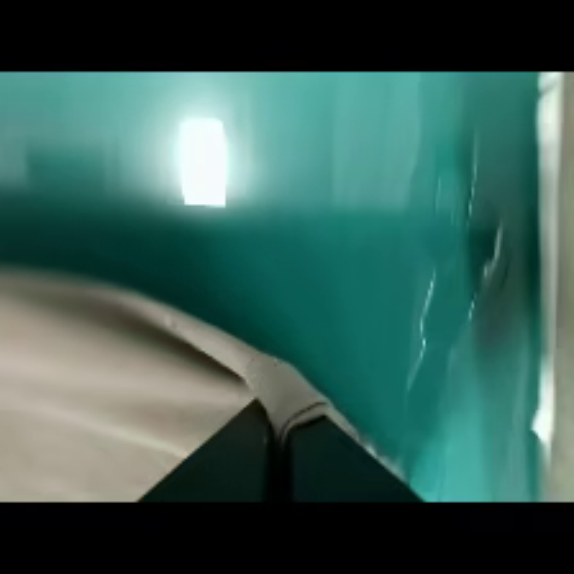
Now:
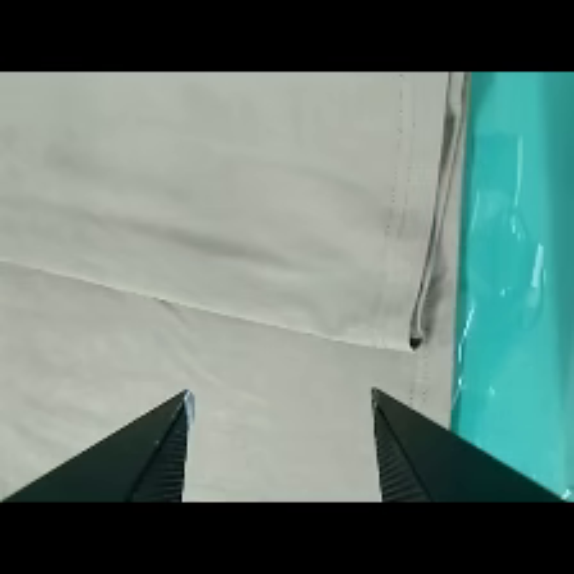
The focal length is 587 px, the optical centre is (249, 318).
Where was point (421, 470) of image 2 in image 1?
on the gripper
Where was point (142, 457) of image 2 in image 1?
on the gripper
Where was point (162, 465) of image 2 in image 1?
on the gripper
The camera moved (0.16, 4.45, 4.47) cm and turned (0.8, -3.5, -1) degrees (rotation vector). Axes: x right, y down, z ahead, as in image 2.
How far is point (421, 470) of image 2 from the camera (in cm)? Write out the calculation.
Match in image 1: it moves with the camera, so can't triangulate
Depth ≈ 12.3 cm
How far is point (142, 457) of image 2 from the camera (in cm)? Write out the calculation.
Match in image 1: it moves with the camera, so can't triangulate
Depth ≈ 12.6 cm
